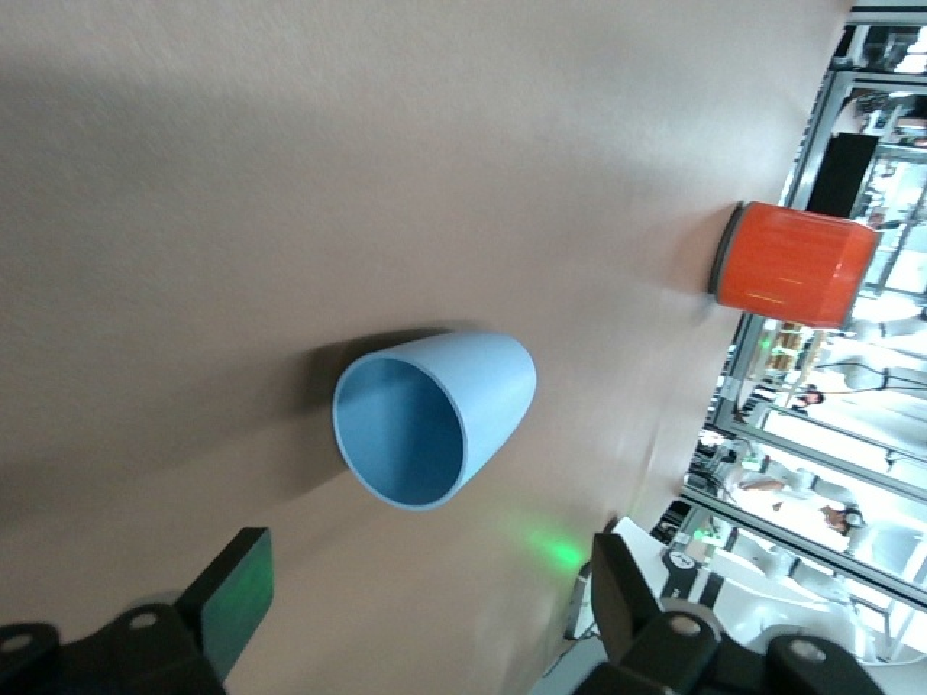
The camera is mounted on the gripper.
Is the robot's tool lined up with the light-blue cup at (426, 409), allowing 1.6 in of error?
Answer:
Yes.
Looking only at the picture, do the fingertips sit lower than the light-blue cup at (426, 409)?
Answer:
Yes.
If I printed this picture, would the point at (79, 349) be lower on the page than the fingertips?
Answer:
No.
